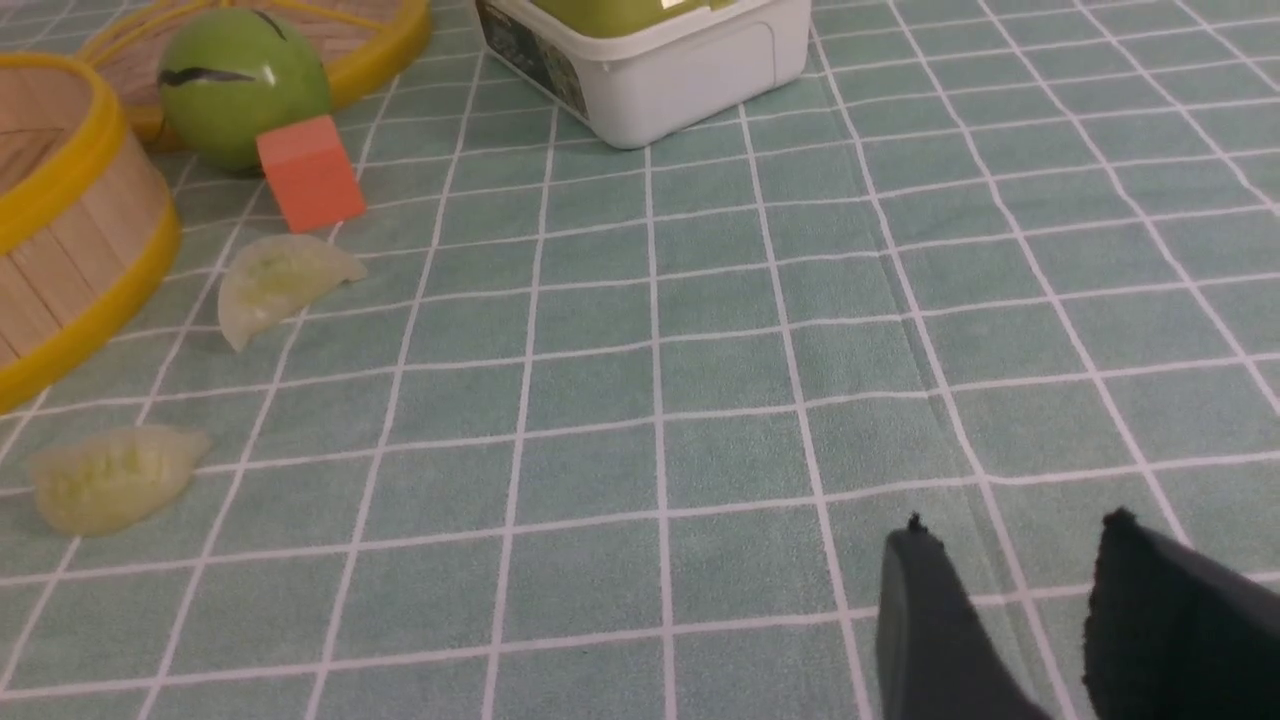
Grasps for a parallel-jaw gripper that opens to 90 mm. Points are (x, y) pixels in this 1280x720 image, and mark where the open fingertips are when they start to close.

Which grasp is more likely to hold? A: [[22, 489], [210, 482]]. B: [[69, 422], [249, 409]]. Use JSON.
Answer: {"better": "A", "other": "misses"}

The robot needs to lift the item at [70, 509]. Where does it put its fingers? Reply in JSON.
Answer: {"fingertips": [[80, 560], [155, 418]]}

